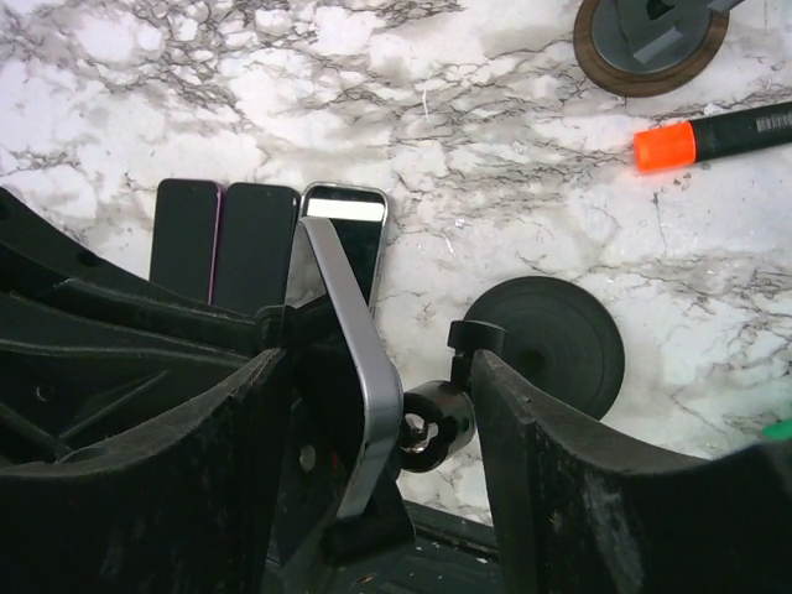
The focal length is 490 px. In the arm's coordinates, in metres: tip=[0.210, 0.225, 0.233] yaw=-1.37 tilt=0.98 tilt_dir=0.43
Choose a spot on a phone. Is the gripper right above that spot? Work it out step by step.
Phone: at (188, 203)
Going straight down, the gripper lands at: (487, 346)
Gap right in the picture ≈ -0.255 m
Gap up in the picture ≈ 0.126 m
Picture right, in the arm's axes = (cos(yaw), sin(yaw)) = (cos(-1.37), sin(-1.37)) = (0.199, -0.980)
Picture up, in the arm's axes = (-sin(yaw), cos(yaw)) = (0.980, 0.199)
Move = gap right * picture right + gap up * picture up = -0.255 * (0.199, -0.980) + 0.126 * (0.980, 0.199) = (0.073, 0.275) m
New position = tip + move = (0.210, 0.225) + (0.073, 0.275) = (0.283, 0.500) m
Length of the move = sqrt(0.073^2 + 0.275^2) = 0.285 m
Lined up (within 0.02 m)? 0.285 >= 0.02, so no
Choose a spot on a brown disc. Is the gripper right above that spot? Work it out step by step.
Brown disc: at (616, 81)
Going straight down, the gripper lands at: (487, 346)
Gap right in the picture ≈ 0.094 m
Gap up in the picture ≈ 0.178 m
Picture right, in the arm's axes = (cos(yaw), sin(yaw)) = (cos(-1.37), sin(-1.37)) = (0.199, -0.980)
Picture up, in the arm's axes = (-sin(yaw), cos(yaw)) = (0.980, 0.199)
Move = gap right * picture right + gap up * picture up = 0.094 * (0.199, -0.980) + 0.178 * (0.980, 0.199) = (0.193, -0.057) m
New position = tip + move = (0.210, 0.225) + (0.193, -0.057) = (0.403, 0.168) m
Length of the move = sqrt(0.193^2 + (-0.057)^2) = 0.201 m
Lined up (within 0.02 m)? 0.201 >= 0.02, so no
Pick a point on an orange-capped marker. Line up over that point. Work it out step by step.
Orange-capped marker: at (724, 135)
Going straight down, the gripper lands at: (487, 346)
Gap right in the picture ≈ 0.153 m
Gap up in the picture ≈ 0.129 m
Picture right, in the arm's axes = (cos(yaw), sin(yaw)) = (cos(-1.37), sin(-1.37)) = (0.199, -0.980)
Picture up, in the arm's axes = (-sin(yaw), cos(yaw)) = (0.980, 0.199)
Move = gap right * picture right + gap up * picture up = 0.153 * (0.199, -0.980) + 0.129 * (0.980, 0.199) = (0.157, -0.124) m
New position = tip + move = (0.210, 0.225) + (0.157, -0.124) = (0.367, 0.101) m
Length of the move = sqrt(0.157^2 + (-0.124)^2) = 0.200 m
Lined up already (within 0.02 m)? 0.200 >= 0.02, so no
